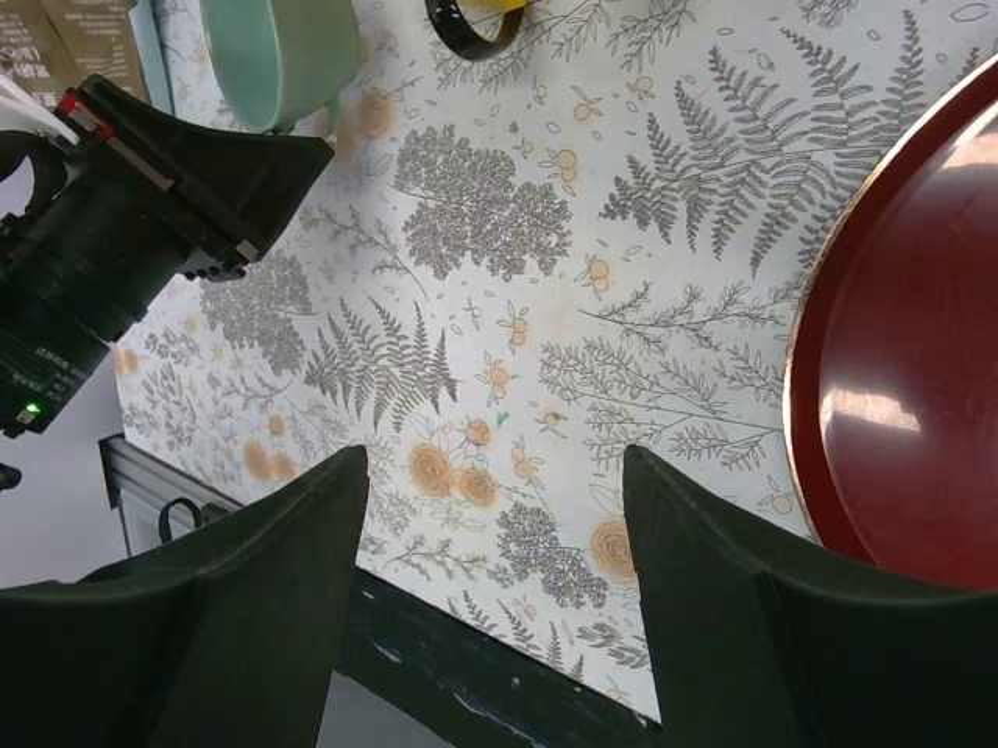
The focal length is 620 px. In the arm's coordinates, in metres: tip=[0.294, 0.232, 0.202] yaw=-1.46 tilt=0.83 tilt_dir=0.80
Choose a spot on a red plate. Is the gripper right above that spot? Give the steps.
Red plate: pixel (920, 345)
Where the gripper would land: (720, 337)
Error right in the image ≈ 0.081 m
Error up in the image ≈ 0.006 m
Image right, in the arm's axes = (cos(yaw), sin(yaw)) = (cos(-1.46), sin(-1.46)) = (0.111, -0.994)
Image up, in the arm's axes = (-sin(yaw), cos(yaw)) = (0.994, 0.111)
Move = error right × image right + error up × image up = 0.081 × (0.111, -0.994) + 0.006 × (0.994, 0.111) = (0.015, -0.080) m
Goal = tip + move = (0.294, 0.232) + (0.015, -0.080) = (0.309, 0.152) m
Distance to move = √(0.015² + (-0.080)²) = 0.081 m
Lined up (within 0.02 m)? 0.081 ≥ 0.02, so no
